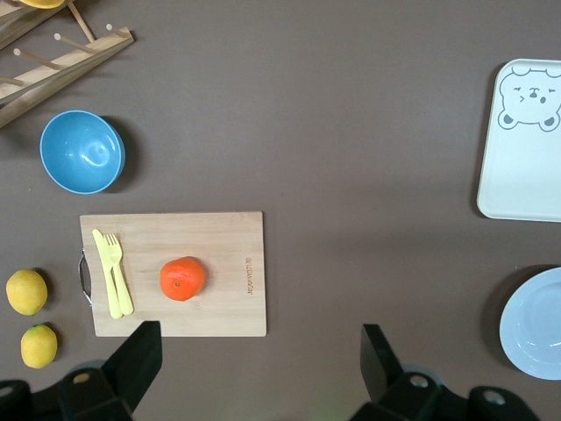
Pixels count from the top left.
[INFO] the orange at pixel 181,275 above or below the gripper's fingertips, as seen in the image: above
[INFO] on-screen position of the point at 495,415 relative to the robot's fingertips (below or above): below
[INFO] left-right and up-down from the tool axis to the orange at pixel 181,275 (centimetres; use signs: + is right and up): (-16.0, -7.6)
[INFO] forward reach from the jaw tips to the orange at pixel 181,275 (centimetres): 39.8
